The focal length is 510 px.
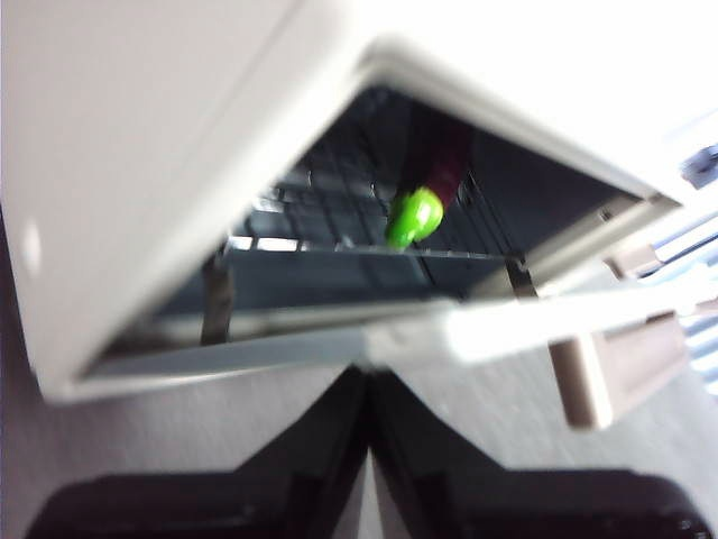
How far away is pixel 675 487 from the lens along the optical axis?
0.055m

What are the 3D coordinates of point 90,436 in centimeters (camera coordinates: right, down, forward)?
(-11.7, 7.0, 21.7)

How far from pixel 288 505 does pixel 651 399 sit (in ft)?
2.478

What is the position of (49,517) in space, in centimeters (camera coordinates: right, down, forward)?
(-3.3, 2.6, 5.3)

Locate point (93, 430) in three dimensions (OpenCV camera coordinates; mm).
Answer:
(-117, 69, 219)

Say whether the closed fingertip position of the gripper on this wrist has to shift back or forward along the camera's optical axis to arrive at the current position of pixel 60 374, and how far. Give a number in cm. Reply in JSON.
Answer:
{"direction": "forward", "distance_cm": 3.7}

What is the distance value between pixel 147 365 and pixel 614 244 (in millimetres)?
288

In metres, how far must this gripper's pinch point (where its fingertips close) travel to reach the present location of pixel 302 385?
0.190

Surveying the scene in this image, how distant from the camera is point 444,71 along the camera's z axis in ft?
0.353

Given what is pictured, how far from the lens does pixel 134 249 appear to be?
0.124 metres

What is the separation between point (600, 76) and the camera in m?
0.192

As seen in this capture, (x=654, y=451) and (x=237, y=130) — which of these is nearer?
(x=237, y=130)

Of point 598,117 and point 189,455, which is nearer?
point 598,117

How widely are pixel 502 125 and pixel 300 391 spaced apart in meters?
0.211

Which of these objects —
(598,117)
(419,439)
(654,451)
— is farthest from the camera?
(654,451)

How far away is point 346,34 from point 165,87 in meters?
0.045

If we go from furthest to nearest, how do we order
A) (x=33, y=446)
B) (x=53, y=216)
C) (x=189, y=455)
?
(x=189, y=455)
(x=33, y=446)
(x=53, y=216)

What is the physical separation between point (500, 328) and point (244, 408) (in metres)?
0.172

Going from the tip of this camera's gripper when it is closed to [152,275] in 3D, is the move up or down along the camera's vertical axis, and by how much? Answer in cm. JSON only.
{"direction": "up", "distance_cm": 2.8}

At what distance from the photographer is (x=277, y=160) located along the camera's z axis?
104 mm

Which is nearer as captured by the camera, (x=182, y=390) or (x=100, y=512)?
(x=100, y=512)

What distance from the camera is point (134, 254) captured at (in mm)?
124

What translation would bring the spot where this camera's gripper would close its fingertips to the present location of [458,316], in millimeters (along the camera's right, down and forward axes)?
(24, -17, 18)

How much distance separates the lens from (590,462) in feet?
1.595

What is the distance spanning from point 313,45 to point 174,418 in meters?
0.208

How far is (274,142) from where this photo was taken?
99 millimetres

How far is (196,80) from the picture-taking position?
103 mm
